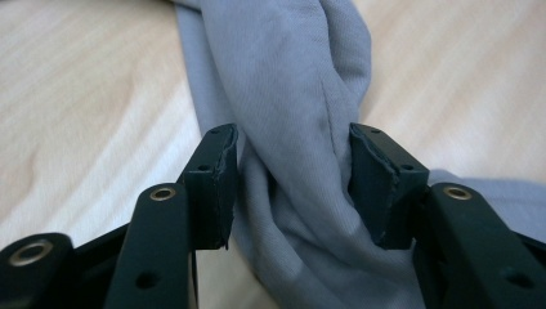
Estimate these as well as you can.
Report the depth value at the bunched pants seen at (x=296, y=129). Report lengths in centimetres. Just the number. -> 9.6
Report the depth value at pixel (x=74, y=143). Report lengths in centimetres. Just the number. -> 11.5
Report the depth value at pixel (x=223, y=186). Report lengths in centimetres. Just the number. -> 8.0
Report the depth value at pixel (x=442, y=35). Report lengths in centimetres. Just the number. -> 13.6
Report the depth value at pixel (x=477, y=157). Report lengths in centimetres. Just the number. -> 11.4
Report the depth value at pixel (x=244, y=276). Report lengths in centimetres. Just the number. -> 9.5
